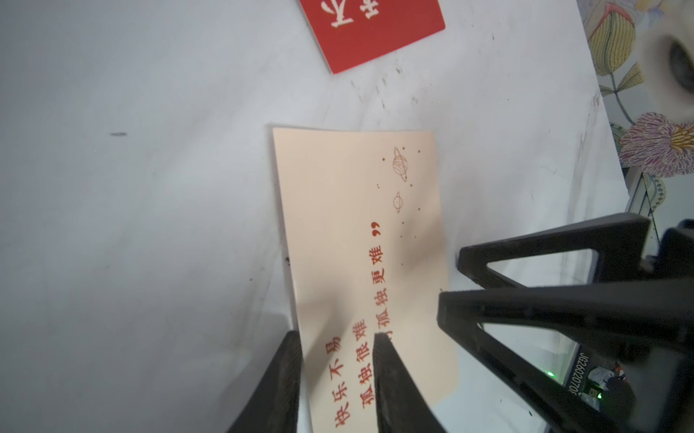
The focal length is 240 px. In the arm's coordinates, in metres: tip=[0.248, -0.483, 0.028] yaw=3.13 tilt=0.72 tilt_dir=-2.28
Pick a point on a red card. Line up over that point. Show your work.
Red card: pixel (360, 29)
Where the gripper would land: (327, 334)
Offset right in the picture ≈ 0.014 m
Offset up in the picture ≈ 0.134 m
Picture right, in the arm's axes = (cos(yaw), sin(yaw)) = (cos(3.13), sin(3.13)) = (-1.000, 0.012)
Picture up, in the arm's axes = (-sin(yaw), cos(yaw)) = (-0.012, -1.000)
Move = offset right × picture right + offset up × picture up = 0.014 × (-1.000, 0.012) + 0.134 × (-0.012, -1.000) = (-0.016, -0.134) m
Target = tip + move = (0.248, -0.483) + (-0.016, -0.134) = (0.232, -0.617) m
Length of the move = √((-0.016)² + (-0.134)²) = 0.135 m
Lined up before the move (within 0.02 m)? 0.135 ≥ 0.02, so no
